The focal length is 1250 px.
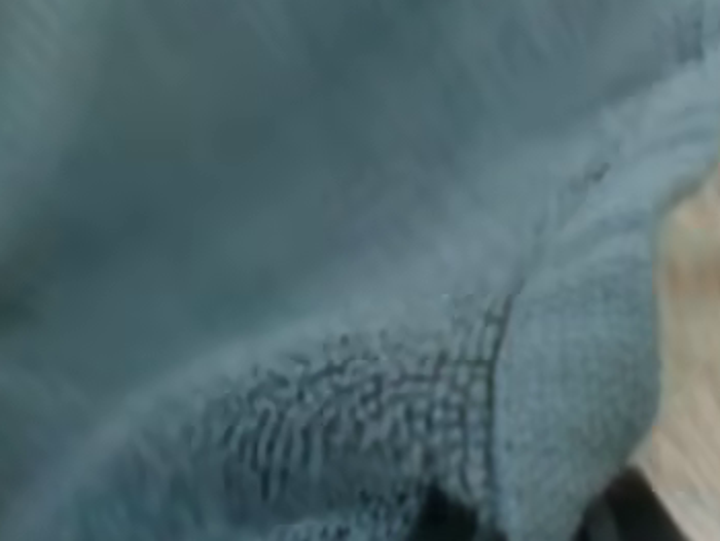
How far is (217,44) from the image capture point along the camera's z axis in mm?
325

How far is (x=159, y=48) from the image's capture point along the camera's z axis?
0.330 meters

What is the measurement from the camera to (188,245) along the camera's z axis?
32.5cm

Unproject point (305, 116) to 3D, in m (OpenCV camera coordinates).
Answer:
(-0.014, -0.039, 0.317)

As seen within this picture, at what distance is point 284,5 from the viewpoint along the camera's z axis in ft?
1.047

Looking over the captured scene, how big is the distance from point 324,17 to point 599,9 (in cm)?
6.9

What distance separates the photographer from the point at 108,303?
32.8 cm

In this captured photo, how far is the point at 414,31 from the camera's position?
30.9 centimetres

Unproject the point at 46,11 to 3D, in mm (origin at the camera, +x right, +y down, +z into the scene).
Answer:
(-82, -69, 343)

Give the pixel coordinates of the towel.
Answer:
[313,284]

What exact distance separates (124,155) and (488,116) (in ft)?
0.317

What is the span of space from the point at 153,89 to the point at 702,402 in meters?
0.160

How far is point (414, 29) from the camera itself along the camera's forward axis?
30.9cm

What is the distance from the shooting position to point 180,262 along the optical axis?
1.066ft

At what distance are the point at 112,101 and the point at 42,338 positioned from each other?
6.3 centimetres
